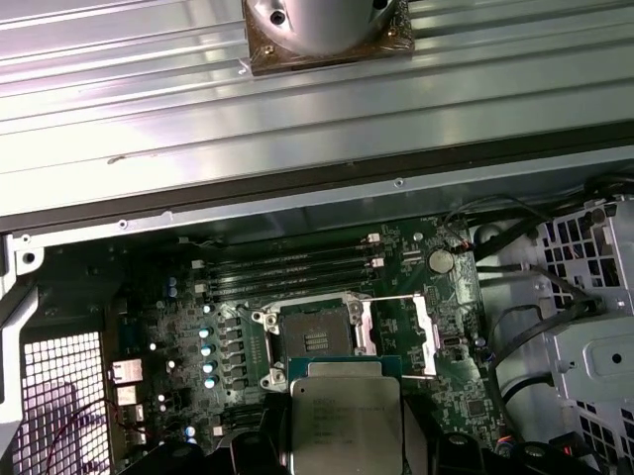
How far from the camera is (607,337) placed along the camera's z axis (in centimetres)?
24.3

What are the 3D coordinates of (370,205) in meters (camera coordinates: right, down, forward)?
(0.037, -0.026, 0.272)

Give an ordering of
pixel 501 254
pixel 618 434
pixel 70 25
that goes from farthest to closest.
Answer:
pixel 70 25 > pixel 501 254 > pixel 618 434

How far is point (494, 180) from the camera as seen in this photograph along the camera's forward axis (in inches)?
7.74

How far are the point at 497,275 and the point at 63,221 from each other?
0.328 metres

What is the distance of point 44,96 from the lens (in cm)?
39.7

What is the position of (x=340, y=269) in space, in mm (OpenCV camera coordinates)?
(20, 23, 333)

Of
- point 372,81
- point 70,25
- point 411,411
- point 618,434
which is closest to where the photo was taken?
point 411,411

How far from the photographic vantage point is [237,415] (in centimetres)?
32.2

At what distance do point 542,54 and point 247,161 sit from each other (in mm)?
301

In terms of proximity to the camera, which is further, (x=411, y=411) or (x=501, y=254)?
(x=501, y=254)

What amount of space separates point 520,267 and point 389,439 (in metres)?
0.258

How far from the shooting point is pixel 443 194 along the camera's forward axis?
0.874 feet

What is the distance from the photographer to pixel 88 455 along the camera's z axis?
26.8 centimetres

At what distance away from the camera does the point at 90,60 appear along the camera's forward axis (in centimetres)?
40.1

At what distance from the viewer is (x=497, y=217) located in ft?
1.151

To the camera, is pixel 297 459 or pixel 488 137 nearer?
pixel 297 459

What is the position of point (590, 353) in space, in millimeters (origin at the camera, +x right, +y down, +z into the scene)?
(171, 69, 242)

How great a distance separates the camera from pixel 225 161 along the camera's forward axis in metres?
0.378

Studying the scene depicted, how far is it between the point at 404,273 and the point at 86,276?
0.238 m

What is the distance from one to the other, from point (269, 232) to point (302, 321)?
3.12 inches

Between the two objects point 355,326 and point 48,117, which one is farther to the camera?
point 48,117

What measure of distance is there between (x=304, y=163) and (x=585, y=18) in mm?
303
